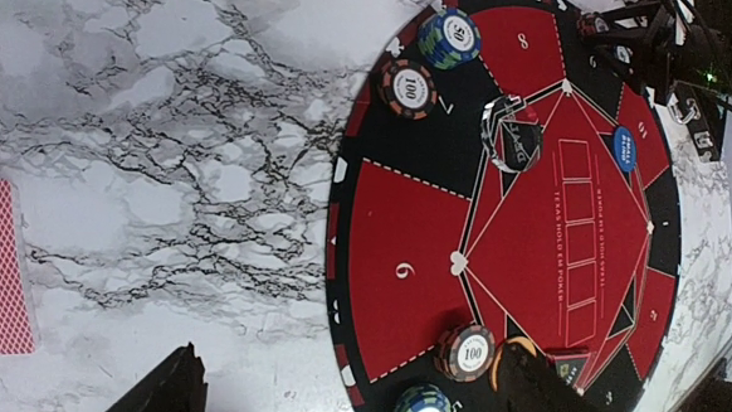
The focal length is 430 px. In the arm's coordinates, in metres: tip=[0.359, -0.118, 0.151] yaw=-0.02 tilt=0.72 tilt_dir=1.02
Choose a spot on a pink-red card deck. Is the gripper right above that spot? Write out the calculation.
Pink-red card deck: pixel (0, 330)
Spot straight below the gripper: (244, 289)
Error right in the picture ≈ -0.136 m
Error up in the picture ≈ -0.025 m
Picture right, in the arm's axes = (cos(yaw), sin(yaw)) = (cos(-0.02), sin(-0.02)) = (1.000, -0.020)
Picture up, in the arm's axes = (-sin(yaw), cos(yaw)) = (0.020, 1.000)
Move = error right × picture right + error up × picture up = -0.136 × (1.000, -0.020) + (-0.025) × (0.020, 1.000) = (-0.137, -0.022) m
Target = tip + move = (0.359, -0.118) + (-0.137, -0.022) = (0.222, -0.140) m
Distance to move = √((-0.137)² + (-0.022)²) = 0.139 m
Lined up (within 0.02 m)? 0.139 ≥ 0.02, so no
